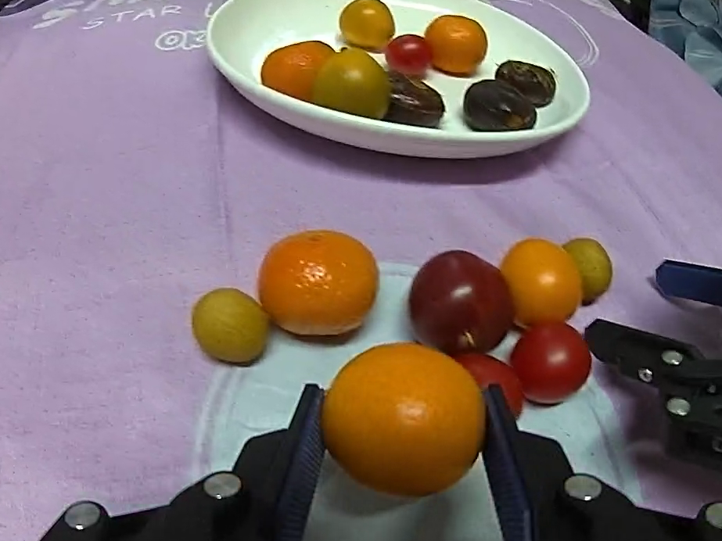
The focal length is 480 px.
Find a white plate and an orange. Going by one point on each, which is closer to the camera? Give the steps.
White plate: pixel (272, 15), depth ~ 30.9 cm
Orange: pixel (402, 410), depth ~ 9.7 cm
Comparison: 9.7 < 30.9
Answer: orange
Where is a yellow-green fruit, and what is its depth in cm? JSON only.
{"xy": [228, 322], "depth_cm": 15.0}
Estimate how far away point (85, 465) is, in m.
0.124
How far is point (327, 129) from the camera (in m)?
0.214
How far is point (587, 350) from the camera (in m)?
0.166
